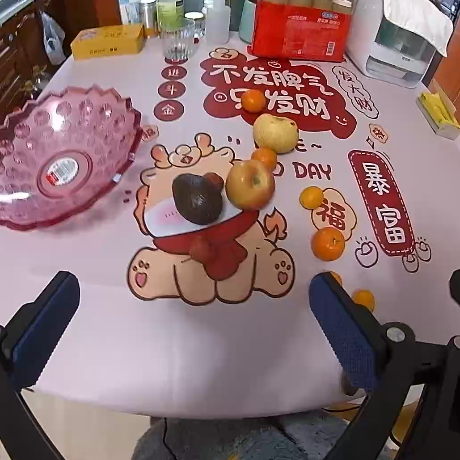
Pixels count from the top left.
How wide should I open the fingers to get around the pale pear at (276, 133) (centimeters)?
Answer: 7.3 cm.
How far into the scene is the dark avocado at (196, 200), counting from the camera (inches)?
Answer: 12.7 in.
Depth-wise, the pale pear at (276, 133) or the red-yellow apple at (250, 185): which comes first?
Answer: The red-yellow apple.
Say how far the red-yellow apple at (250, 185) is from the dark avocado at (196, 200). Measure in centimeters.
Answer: 6.9 cm.
